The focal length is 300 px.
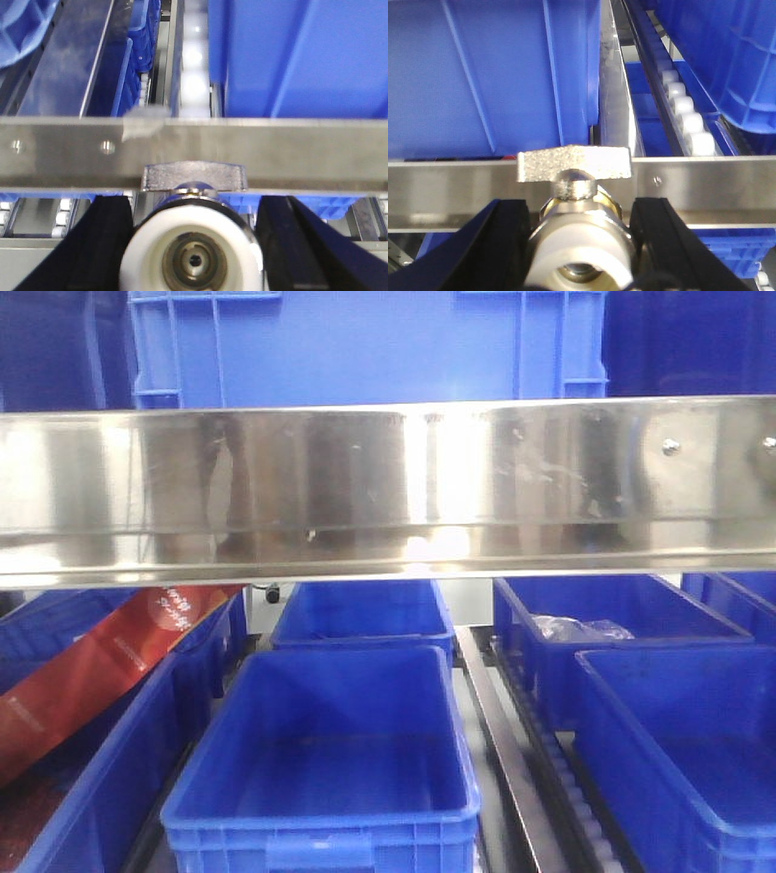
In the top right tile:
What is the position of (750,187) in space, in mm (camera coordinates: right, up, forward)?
(153, -49, 263)

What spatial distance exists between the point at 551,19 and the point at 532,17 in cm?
1.4

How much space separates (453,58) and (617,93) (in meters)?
0.171

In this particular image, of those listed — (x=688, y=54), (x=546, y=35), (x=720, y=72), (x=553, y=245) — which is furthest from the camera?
(x=688, y=54)

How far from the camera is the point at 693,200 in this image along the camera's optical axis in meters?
0.270

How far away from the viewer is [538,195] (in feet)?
0.899

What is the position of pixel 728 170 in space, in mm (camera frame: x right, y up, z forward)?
(132, -33, 258)

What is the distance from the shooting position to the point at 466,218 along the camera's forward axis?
0.952ft

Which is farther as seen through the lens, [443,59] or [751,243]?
[751,243]

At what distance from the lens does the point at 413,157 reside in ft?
0.987

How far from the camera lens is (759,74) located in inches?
10.17

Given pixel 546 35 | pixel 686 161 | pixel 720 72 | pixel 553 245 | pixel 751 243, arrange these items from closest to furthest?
1. pixel 553 245
2. pixel 546 35
3. pixel 686 161
4. pixel 720 72
5. pixel 751 243

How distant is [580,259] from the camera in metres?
0.087

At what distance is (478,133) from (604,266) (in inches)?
8.63

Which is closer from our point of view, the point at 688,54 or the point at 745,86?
the point at 745,86

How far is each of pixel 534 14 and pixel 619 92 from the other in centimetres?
14.9

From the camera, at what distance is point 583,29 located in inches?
8.53

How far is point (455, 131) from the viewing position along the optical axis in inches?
10.96

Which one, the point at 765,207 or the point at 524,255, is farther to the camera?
the point at 765,207

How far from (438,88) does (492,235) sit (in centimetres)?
19.7

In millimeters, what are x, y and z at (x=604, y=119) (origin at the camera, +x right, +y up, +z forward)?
(31, 13, 309)

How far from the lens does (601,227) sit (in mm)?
99

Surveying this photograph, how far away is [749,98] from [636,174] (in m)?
0.128
